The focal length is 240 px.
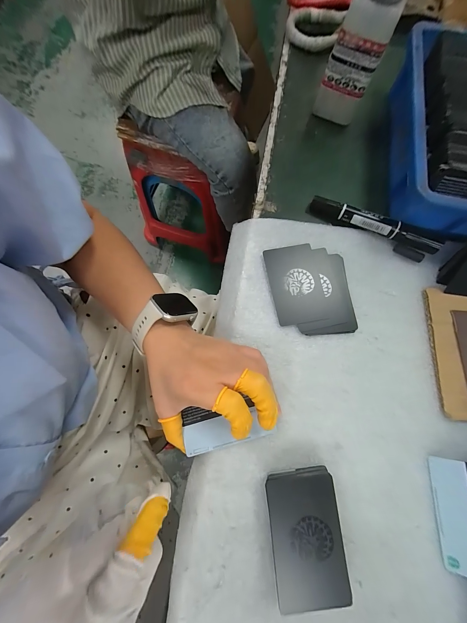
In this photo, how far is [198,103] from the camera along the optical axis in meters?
0.48

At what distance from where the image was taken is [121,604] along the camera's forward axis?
0.484 feet

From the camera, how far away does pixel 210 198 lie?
74.8 centimetres

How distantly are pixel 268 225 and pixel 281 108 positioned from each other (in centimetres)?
16.9

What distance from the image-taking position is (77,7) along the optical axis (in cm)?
40.7

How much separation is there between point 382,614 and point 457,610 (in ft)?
0.20

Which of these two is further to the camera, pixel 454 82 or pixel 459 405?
pixel 454 82

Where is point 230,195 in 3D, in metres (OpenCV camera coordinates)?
(-0.006, -0.258, 0.544)

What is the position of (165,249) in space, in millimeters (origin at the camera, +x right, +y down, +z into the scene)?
(-303, -276, 1084)

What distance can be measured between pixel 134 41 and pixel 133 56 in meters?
0.02

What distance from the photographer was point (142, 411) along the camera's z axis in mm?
436

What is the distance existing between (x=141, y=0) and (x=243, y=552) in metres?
0.69

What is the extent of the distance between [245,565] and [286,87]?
1.716 feet

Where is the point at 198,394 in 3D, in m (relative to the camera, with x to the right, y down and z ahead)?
(-0.027, 0.065, 0.189)

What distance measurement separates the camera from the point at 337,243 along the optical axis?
0.27 m

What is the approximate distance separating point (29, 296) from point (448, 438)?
380 millimetres

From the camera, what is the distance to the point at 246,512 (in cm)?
21.0

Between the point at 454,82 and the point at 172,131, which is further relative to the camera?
the point at 172,131

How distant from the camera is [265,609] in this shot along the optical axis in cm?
19.4

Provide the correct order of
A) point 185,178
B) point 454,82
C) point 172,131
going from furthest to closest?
point 185,178
point 172,131
point 454,82

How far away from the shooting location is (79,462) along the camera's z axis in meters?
0.33

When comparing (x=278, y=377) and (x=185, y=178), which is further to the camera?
(x=185, y=178)

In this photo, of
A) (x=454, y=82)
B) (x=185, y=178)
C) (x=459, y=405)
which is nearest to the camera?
(x=459, y=405)
